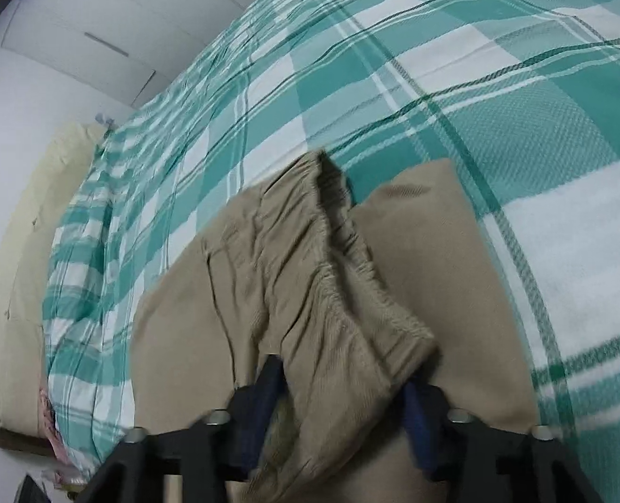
**Question:** Does the spot at pixel [198, 359] sit beyond the 9 centimeters mark from the camera?
[1] No
[2] Yes
**Answer:** [2] Yes

**Question:** From the camera's point of view, which is nearer: the spot at pixel [162, 323] or the spot at pixel [534, 268]?
[1] the spot at pixel [534, 268]
[2] the spot at pixel [162, 323]
**Answer:** [1] the spot at pixel [534, 268]

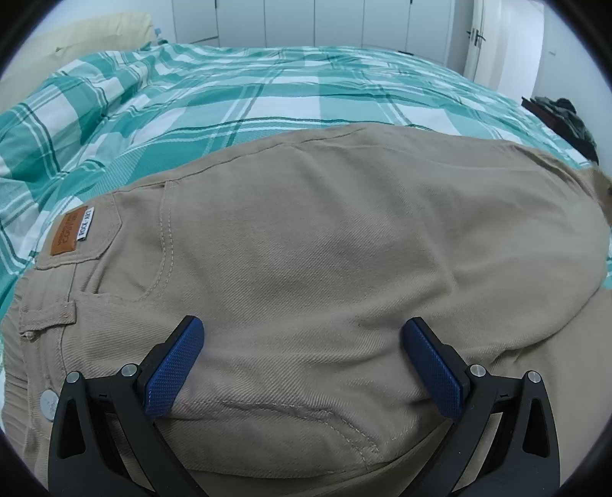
**Question:** Does the spot at pixel [375, 369] sit beyond the 4 centimeters mark from the camera?
[1] Yes
[2] No
**Answer:** [1] Yes

**Question:** From the camera's point of view, which is nearer: the spot at pixel [149, 173] or the spot at pixel [158, 198]?
[1] the spot at pixel [158, 198]
[2] the spot at pixel [149, 173]
**Answer:** [1] the spot at pixel [158, 198]

